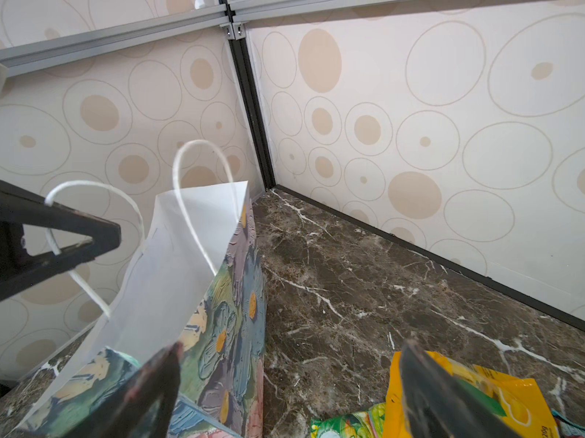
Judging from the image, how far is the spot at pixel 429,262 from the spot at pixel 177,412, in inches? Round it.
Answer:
20 in
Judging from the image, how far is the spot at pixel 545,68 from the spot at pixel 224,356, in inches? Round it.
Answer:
18 in
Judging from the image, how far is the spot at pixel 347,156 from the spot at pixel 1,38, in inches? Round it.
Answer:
23 in
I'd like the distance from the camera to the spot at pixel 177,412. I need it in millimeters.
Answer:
152 mm
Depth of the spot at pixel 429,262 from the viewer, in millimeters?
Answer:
506 mm
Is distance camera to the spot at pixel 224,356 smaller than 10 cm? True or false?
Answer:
false
